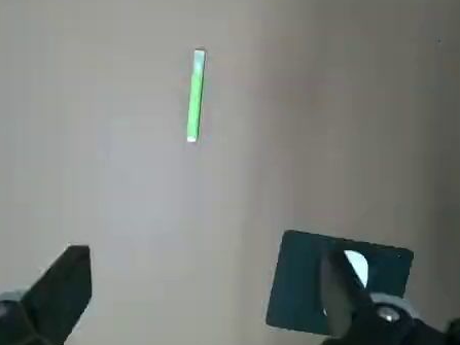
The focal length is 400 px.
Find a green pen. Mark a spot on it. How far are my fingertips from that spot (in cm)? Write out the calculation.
Where the fingertips would meet: pixel (209, 253), depth ~ 15.6 cm
Green pen: pixel (200, 54), depth ~ 57.8 cm
Forward = object depth - fingertip depth = 57.8 - 15.6 = 42.2 cm
Right of the fingertips ~ -3.5 cm
Down from the fingertips ~ -15.2 cm
Total distance = sqrt(forward**2 + right**2 + down**2) = sqrt(42.2**2 + (-3.5)**2 + (-15.2)**2) = 45.0 cm
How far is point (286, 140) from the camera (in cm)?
59.7
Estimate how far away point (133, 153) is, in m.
0.598
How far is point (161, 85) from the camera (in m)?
0.586
